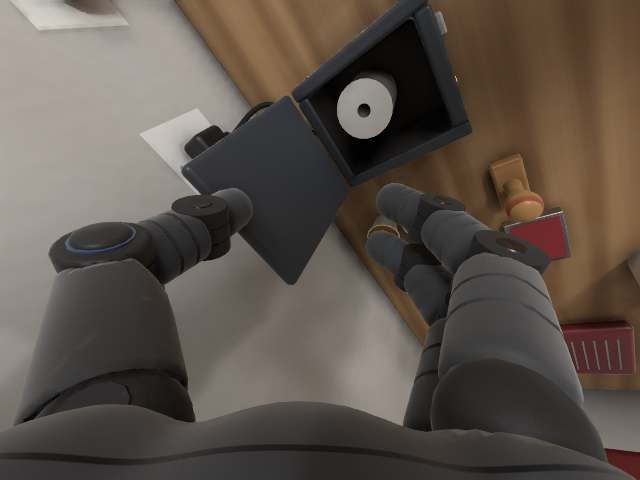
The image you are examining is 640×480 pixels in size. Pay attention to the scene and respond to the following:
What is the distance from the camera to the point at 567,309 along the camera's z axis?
407 mm

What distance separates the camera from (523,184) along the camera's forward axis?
290mm

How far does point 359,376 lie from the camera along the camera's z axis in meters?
0.366

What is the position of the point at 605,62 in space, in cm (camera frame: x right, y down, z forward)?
(24.9, -15.5, 22.3)

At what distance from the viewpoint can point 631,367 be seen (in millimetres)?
422

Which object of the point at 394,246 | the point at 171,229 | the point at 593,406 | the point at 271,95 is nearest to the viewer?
the point at 171,229

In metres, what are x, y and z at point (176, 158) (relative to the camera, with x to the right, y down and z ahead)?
(-0.131, -0.075, 0.235)

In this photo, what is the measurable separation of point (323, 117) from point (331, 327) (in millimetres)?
257

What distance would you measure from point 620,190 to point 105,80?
20.21 inches

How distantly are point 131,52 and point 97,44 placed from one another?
1.03 inches

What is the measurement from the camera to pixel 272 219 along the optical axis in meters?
0.189

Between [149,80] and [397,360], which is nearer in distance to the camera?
[149,80]

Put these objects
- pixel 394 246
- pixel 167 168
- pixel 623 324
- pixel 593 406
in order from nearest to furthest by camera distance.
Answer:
pixel 394 246, pixel 167 168, pixel 623 324, pixel 593 406

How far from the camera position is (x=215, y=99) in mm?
295

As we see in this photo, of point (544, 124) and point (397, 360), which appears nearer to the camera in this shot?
point (544, 124)

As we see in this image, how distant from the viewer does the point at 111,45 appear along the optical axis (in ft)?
0.713

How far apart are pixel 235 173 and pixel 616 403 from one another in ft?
2.617

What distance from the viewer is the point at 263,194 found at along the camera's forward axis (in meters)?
0.187

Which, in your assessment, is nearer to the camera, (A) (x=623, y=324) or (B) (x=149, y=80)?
(B) (x=149, y=80)

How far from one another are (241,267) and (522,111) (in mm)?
326

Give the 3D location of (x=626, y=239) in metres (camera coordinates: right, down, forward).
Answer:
(0.375, -0.001, 0.314)

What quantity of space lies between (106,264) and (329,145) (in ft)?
0.711

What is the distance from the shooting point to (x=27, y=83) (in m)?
0.167
